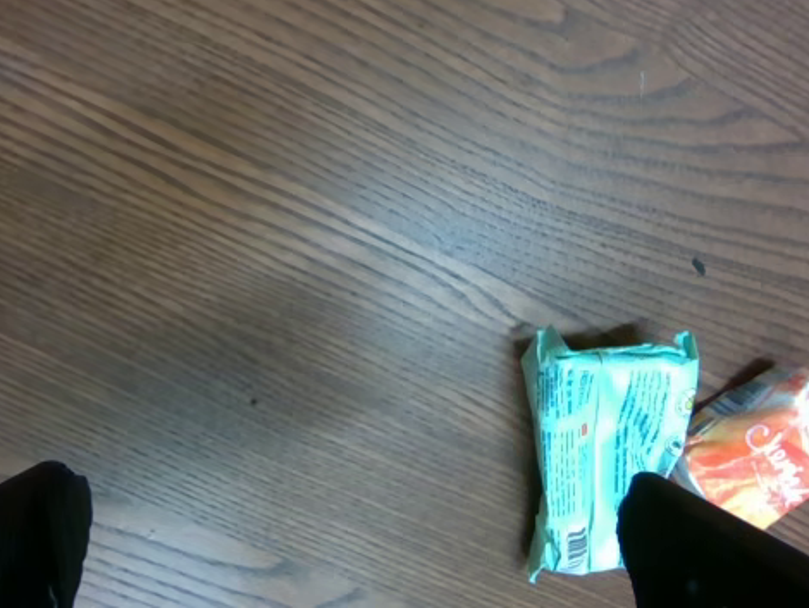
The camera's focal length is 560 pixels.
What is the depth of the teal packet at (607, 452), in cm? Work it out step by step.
Physical span ≈ 6.6 cm
Opposite edges: (537, 454), (681, 450)
Span in pixels = √((681 − 537)² + (454 − 450)²) = 144 px
Distance = focal length × physical span / span in pixels = 560 × 6.6 / 144 = 25.7 cm
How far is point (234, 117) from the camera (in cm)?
24.0
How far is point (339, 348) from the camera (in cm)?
25.6
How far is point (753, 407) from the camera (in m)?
0.257
